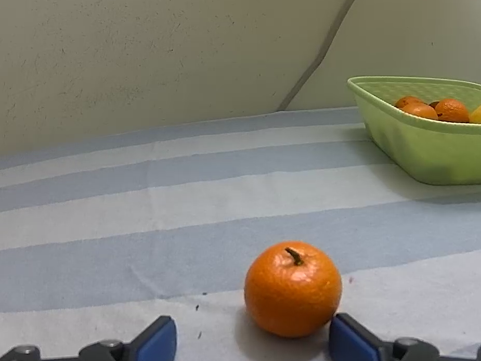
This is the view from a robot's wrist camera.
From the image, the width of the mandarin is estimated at 0.041 m.
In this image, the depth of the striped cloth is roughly 0.268 m.
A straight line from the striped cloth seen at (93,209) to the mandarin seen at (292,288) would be 0.184 m long.
